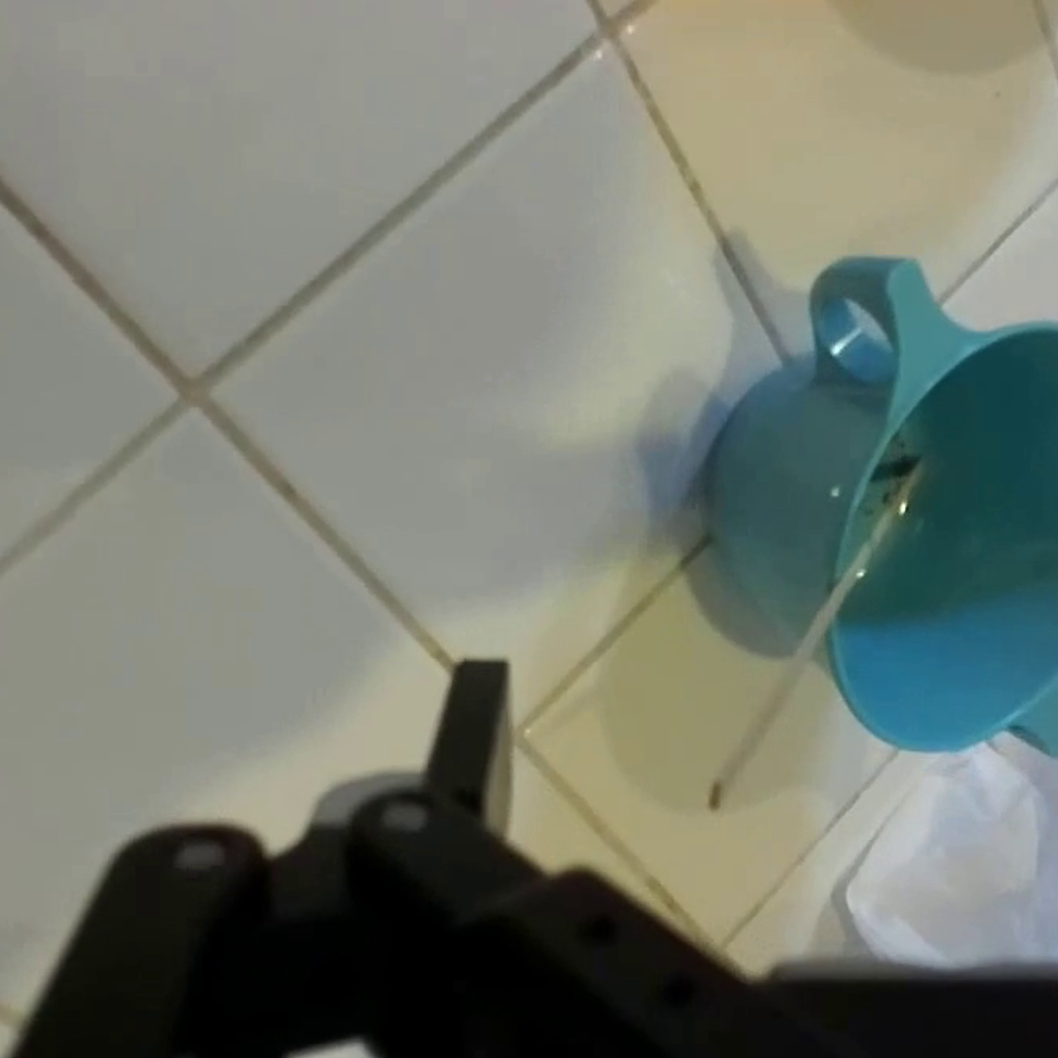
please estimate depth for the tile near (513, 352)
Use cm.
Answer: Around 24.6 centimetres.
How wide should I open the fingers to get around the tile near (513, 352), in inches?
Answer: Around 4.1 inches.
